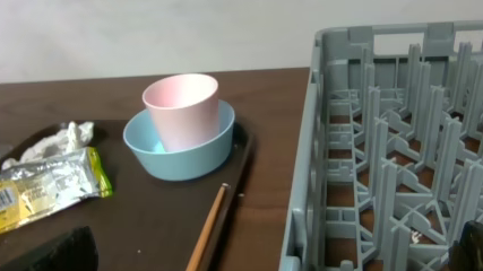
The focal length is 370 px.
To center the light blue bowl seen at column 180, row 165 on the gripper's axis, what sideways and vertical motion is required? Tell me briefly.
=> Move 8.9cm to the left and 11.7cm down.
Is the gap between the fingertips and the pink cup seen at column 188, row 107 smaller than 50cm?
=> Yes.
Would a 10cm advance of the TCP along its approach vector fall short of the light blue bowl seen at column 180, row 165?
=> Yes.
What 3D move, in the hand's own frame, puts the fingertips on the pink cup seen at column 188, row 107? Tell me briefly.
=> Move the gripper 7.7cm to the left, 5.8cm down and 24.3cm forward.
